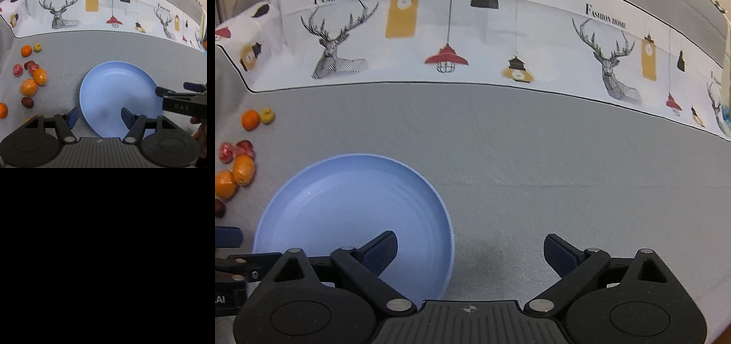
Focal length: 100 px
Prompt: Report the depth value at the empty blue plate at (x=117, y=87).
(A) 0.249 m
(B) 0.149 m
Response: A

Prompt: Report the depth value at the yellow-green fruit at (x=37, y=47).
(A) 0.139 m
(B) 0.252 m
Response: B

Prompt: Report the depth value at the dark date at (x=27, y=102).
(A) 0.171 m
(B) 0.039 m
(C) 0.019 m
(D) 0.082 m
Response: A

